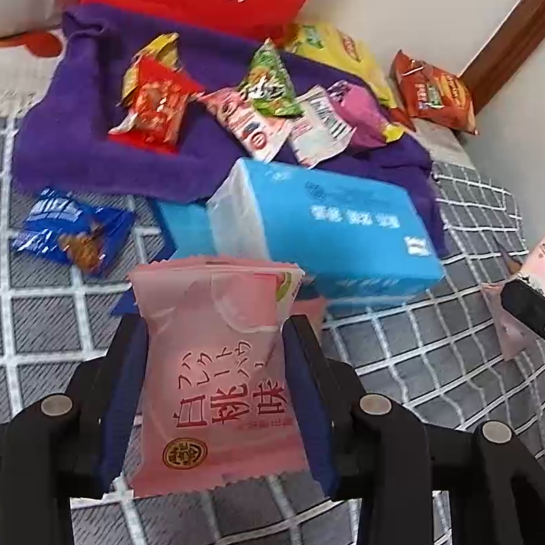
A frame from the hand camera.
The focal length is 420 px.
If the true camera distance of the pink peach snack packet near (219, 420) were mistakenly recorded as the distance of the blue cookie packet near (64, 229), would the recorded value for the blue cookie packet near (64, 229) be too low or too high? too low
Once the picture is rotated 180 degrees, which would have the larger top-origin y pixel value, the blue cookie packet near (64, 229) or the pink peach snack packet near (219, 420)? the blue cookie packet
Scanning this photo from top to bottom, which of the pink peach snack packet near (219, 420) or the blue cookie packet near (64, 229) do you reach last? the pink peach snack packet
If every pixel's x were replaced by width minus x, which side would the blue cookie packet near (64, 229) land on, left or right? right
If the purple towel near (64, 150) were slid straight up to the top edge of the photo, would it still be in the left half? yes
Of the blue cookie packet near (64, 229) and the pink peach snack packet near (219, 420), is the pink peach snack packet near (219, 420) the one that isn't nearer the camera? no
